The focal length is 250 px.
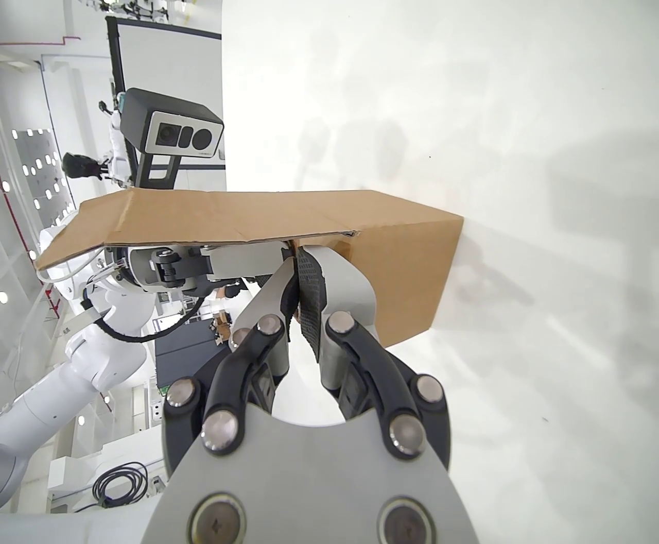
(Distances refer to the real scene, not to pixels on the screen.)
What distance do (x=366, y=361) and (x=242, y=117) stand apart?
48.8 cm

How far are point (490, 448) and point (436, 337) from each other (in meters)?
0.07

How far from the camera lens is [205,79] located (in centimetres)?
70.5

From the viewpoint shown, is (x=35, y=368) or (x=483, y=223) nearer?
(x=483, y=223)

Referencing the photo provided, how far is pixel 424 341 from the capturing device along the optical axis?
0.573 ft

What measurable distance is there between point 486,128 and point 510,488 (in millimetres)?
204

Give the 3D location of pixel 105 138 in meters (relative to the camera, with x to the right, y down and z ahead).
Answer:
(-4.914, -3.063, 5.697)

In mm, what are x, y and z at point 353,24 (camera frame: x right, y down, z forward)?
(34, -189, 180)

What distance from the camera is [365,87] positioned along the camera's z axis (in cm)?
18.2

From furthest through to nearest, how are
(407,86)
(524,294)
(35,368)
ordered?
(35,368)
(407,86)
(524,294)

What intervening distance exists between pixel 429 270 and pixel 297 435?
115 millimetres

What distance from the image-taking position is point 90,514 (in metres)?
0.32

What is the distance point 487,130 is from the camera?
11.6 centimetres

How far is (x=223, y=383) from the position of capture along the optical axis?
0.226 ft

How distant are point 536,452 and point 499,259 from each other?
0.10 metres

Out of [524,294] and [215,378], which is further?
[524,294]

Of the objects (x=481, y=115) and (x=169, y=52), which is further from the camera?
(x=169, y=52)

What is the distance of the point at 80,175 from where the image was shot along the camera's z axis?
5.848 feet

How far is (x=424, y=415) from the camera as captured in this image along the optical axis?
6.4cm

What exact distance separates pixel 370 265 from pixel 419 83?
0.400 ft

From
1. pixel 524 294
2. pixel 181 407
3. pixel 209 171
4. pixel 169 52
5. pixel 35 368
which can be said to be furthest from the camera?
pixel 35 368

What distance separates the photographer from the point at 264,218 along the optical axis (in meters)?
0.11

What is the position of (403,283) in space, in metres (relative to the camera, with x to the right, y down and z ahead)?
(0.050, 0.010, 0.136)
